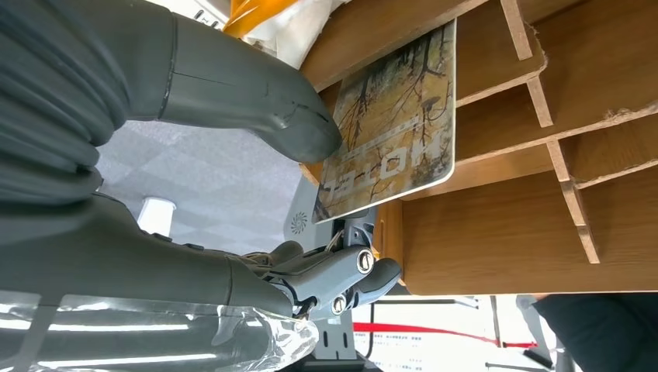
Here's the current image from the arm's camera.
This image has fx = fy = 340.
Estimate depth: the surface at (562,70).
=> The depth is 126 mm.
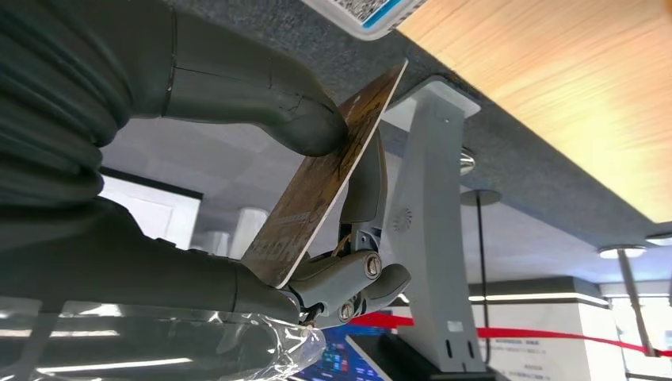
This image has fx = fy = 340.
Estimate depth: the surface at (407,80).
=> The depth is 1345 mm.
